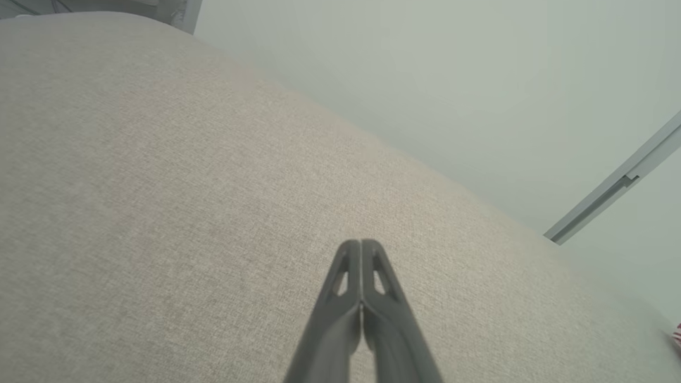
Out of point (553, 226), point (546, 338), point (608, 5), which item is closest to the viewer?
point (546, 338)

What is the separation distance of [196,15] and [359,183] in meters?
0.583

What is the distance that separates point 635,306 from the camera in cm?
47.4

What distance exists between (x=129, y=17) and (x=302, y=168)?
0.288 meters

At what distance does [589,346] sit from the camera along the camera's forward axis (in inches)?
12.14

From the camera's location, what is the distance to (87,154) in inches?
8.86

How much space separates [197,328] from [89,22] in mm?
350

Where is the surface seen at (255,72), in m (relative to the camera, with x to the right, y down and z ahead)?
(-0.104, -0.146, 0.451)

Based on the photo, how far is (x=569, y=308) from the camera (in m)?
0.347

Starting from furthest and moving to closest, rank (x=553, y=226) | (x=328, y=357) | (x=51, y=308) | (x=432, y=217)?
(x=553, y=226) → (x=432, y=217) → (x=51, y=308) → (x=328, y=357)

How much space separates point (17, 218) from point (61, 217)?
18mm

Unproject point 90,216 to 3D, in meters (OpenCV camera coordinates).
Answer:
(-0.136, 0.014, 0.194)

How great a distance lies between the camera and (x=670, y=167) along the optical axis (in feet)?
2.331

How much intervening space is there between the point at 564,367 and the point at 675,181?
2.476 feet

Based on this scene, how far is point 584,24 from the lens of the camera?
62.2cm

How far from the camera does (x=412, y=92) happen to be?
2.369 ft

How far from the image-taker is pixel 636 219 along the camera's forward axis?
775mm

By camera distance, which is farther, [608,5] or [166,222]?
[608,5]

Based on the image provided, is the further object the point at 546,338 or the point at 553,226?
the point at 553,226

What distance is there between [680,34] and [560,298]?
2.047 feet

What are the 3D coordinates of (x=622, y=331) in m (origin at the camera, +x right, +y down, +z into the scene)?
(0.344, 0.169, 0.372)

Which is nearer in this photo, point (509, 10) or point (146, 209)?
point (146, 209)

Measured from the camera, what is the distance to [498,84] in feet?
2.257
